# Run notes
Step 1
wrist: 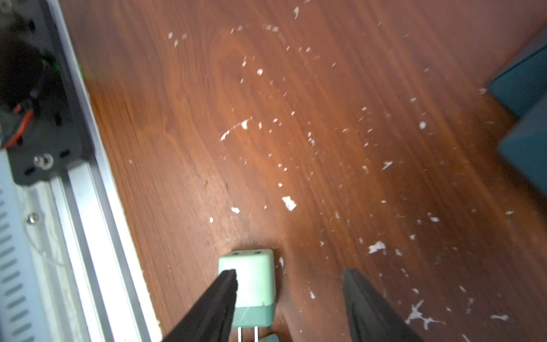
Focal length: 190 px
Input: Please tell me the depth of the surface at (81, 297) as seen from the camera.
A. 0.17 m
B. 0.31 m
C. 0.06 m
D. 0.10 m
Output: A.
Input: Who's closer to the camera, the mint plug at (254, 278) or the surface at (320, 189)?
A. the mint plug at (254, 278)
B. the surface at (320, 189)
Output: A.
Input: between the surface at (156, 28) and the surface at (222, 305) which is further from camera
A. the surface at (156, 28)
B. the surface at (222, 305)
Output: A.
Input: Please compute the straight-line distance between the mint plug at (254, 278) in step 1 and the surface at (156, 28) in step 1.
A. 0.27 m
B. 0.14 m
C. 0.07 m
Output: A.
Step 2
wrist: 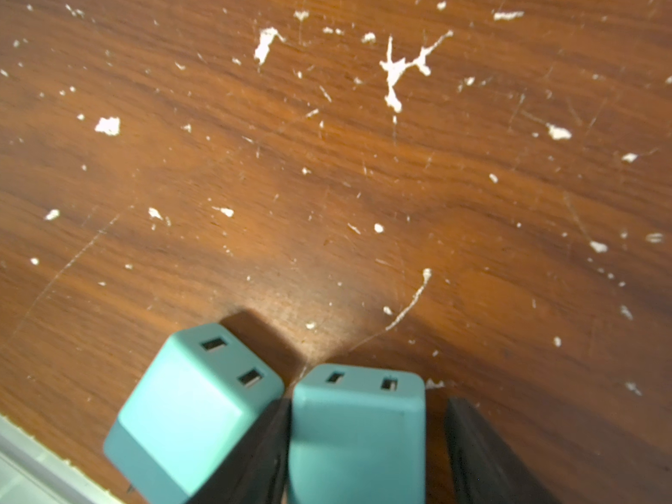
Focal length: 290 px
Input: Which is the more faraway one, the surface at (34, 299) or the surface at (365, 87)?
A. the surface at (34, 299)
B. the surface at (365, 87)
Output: A.
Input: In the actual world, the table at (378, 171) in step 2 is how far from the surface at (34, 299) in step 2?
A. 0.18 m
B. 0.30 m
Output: A.
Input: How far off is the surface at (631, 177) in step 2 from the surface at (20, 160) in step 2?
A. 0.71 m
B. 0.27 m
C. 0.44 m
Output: B.
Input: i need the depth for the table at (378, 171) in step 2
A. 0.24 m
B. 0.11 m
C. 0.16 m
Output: B.
